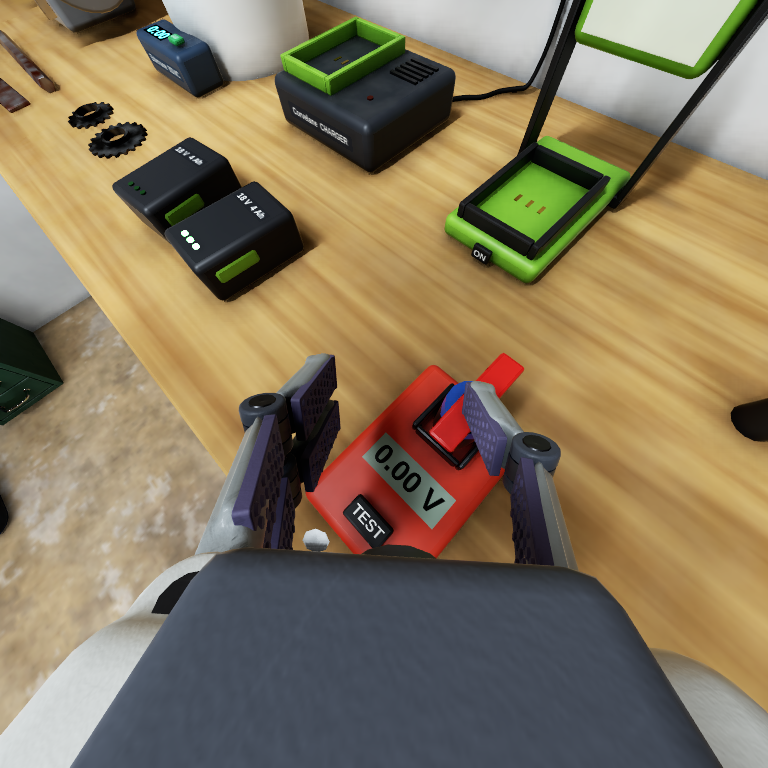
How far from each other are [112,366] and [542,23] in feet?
5.980

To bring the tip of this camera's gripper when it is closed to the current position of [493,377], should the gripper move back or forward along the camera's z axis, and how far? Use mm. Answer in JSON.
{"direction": "forward", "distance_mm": 23}

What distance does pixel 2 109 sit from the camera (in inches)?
18.63

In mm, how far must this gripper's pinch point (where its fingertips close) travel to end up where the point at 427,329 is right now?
171

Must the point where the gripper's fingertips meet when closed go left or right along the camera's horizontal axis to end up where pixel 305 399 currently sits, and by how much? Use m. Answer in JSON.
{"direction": "left", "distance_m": 0.036}

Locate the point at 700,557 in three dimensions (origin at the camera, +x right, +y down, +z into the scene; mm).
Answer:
(234, 128, 205)

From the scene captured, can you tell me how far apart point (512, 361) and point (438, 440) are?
6.3 centimetres

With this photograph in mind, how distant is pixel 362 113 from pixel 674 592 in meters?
0.544

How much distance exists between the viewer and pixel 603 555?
0.208 meters

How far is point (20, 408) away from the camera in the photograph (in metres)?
1.234

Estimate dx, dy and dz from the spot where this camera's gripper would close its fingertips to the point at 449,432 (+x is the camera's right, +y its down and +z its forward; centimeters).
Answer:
(2.7, 1.3, 1.3)

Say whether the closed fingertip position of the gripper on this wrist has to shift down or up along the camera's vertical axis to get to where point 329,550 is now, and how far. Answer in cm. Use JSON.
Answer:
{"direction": "down", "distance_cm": 11.7}

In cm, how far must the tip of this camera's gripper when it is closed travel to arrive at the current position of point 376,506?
10.1

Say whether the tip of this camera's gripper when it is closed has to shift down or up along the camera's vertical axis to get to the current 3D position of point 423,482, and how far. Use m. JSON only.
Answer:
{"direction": "down", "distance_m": 0.059}

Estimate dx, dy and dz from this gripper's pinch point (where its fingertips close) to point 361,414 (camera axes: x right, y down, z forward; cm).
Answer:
(-2.8, 1.5, 12.2)

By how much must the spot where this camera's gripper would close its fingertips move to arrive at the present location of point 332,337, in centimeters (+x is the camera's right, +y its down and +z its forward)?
(-6.0, -6.0, 15.3)

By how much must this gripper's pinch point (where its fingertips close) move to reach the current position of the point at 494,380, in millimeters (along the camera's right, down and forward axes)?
(54, -15, 22)

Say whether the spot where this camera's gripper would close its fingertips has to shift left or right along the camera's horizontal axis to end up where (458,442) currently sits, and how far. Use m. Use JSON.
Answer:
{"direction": "right", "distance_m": 0.031}

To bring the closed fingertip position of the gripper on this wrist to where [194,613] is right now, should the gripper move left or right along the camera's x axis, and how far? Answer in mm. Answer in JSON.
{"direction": "left", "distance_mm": 20}

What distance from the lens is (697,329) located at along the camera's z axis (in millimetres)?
272
